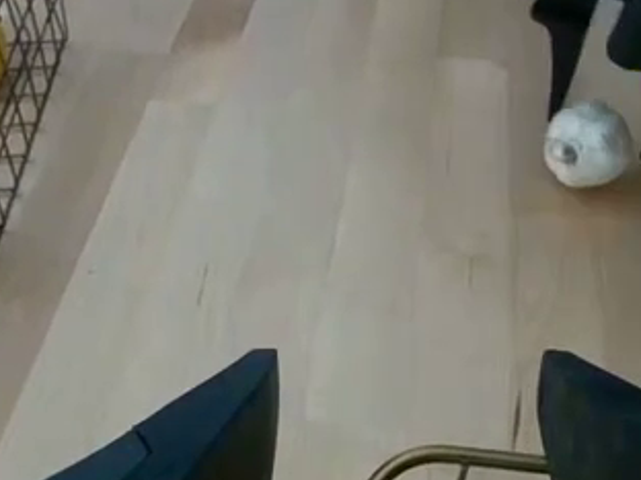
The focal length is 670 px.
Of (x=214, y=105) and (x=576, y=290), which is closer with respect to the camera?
(x=576, y=290)

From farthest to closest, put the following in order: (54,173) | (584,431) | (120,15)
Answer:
1. (120,15)
2. (54,173)
3. (584,431)

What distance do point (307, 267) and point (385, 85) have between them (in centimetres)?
15.1

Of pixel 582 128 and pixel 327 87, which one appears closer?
pixel 582 128

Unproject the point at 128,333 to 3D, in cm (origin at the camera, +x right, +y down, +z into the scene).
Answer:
(-9.8, 4.8, 33.9)

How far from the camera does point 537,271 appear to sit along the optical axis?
0.346 m

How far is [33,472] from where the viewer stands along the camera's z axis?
297 millimetres

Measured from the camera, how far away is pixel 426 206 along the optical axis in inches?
14.86

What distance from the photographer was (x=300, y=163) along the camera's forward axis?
1.325 feet

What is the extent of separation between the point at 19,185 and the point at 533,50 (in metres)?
0.342

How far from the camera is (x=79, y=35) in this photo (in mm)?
495

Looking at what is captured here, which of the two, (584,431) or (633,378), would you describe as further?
(633,378)

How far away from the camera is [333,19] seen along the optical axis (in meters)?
0.486

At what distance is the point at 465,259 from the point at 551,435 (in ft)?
0.885

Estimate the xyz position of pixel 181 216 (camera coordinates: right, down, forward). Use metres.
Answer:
(-0.079, -0.013, 0.384)

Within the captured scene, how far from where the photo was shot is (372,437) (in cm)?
29.8

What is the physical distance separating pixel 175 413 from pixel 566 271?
30.2 centimetres

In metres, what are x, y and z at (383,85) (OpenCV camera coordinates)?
(0.041, -0.101, 0.440)

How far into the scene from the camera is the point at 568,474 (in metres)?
0.085

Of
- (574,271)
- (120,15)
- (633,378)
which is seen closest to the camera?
(633,378)

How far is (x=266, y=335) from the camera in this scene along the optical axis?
1.094 ft

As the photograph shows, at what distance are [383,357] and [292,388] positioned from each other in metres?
0.046

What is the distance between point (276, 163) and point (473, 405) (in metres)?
0.187
